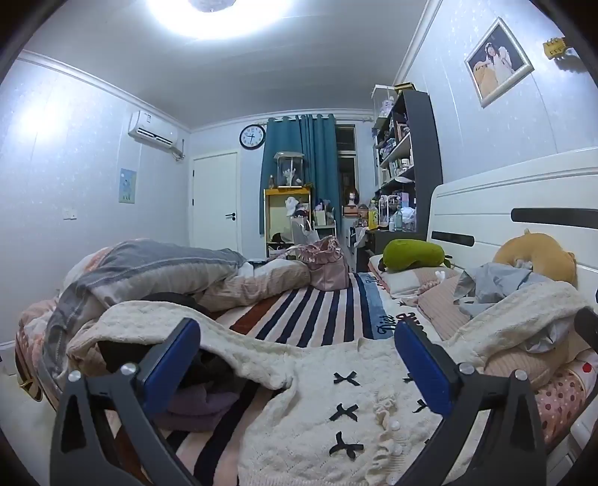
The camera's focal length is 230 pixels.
Q1. Given the point at column 282, row 230 and the point at column 436, row 123, return the one closer to the camera.
A1. point at column 436, row 123

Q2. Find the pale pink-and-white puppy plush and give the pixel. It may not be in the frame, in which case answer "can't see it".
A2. can't see it

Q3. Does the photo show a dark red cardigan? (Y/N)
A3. N

Q4. Please report the distance between the lens and the striped blanket @ column 310, row 309. Measure in m. No need to be exact. Digits only. It may not be in the frame, in which case answer "can't see it".
A4. 1.0

Q5. What's the spatial distance between the bunched quilt @ column 156, row 270 and the point at column 456, row 89 (m)? No need to be exact. Digits only. It may not be in the frame, in which case answer "can't see it".
A5. 2.0

Q6. Find the cream knitted cardigan and give the pixel. It may not be in the frame, in which case answer "can't see it".
A6. column 329, row 418

Q7. Work out how far the point at column 211, row 194 is from the camera's viewpoint. Measure in m. No need to be exact. Digits only.
A7. 3.5

